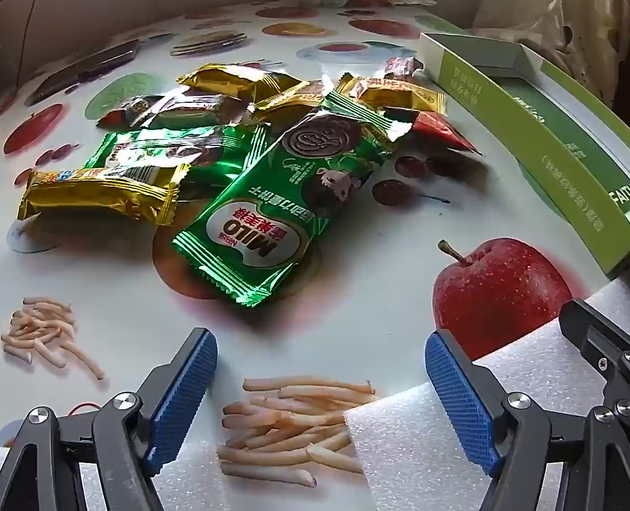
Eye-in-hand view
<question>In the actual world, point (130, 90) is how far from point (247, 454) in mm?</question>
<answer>311</answer>
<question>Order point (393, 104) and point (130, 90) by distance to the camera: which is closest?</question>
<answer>point (393, 104)</answer>
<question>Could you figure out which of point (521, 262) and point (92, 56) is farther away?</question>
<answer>point (92, 56)</answer>
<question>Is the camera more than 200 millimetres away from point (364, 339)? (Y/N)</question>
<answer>N</answer>
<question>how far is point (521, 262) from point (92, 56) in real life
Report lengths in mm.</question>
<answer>535</answer>
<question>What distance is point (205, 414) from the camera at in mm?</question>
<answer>106</answer>
